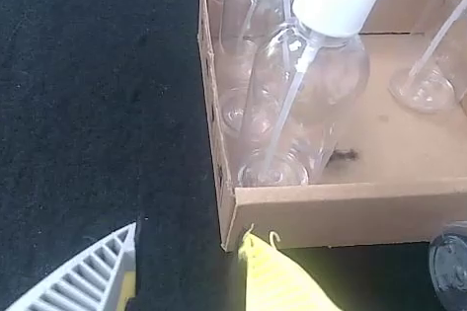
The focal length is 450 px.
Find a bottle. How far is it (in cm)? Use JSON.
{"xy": [310, 70], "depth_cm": 14.9}
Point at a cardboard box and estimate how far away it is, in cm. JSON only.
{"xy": [425, 172], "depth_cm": 24.0}
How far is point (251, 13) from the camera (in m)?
0.190
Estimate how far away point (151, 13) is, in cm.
30.9
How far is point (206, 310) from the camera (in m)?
0.201
